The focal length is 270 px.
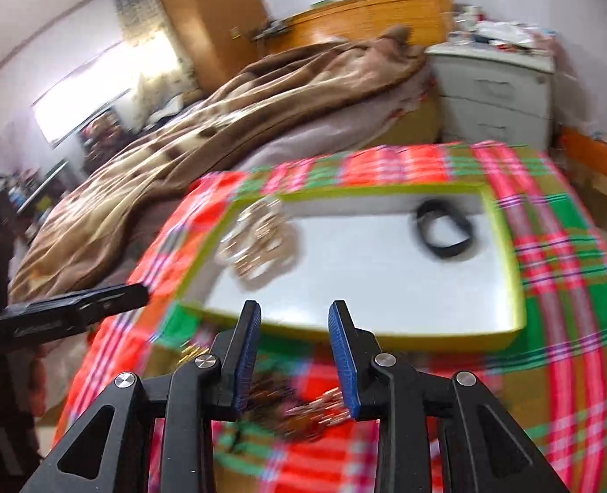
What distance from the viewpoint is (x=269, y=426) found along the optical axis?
0.158m

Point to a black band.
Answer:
(445, 230)

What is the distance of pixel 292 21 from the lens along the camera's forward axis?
1.352 meters

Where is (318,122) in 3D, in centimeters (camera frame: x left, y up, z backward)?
(-3.8, 28.7, -58.2)

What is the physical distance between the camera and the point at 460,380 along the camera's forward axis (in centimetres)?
6.5

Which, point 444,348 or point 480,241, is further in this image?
point 480,241

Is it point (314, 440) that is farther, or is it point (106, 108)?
point (106, 108)

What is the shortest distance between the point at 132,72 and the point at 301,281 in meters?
2.636

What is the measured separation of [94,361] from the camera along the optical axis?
0.768 ft

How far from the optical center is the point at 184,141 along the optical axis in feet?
2.668

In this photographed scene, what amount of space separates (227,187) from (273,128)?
249mm

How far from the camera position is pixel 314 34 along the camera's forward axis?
1.307 meters

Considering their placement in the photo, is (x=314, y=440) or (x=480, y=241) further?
(x=480, y=241)

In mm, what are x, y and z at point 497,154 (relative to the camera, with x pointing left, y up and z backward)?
(-262, 121, -281)

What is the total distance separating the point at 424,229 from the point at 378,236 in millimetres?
44

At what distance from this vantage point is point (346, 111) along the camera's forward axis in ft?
1.943

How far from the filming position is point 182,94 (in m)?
2.013

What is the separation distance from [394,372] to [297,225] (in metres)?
0.237
